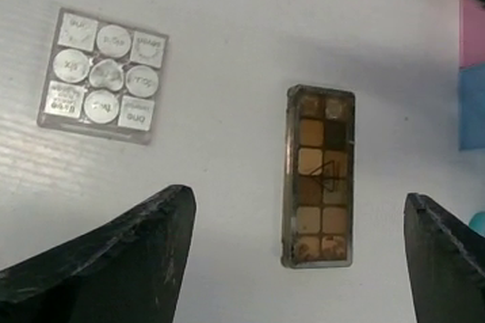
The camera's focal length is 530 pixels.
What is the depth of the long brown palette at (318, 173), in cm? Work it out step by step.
True size ~ 12.8 cm
Opposite edges: (316, 267), (321, 89)
Size in the image = sqrt((321 - 316)**2 + (267 - 89)**2) = 178 px
Distance = focal length * true size / size in the image = 530 * 12.8 / 178 = 38.1 cm
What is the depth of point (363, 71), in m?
0.418
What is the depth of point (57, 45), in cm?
30.7
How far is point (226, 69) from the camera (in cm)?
36.5
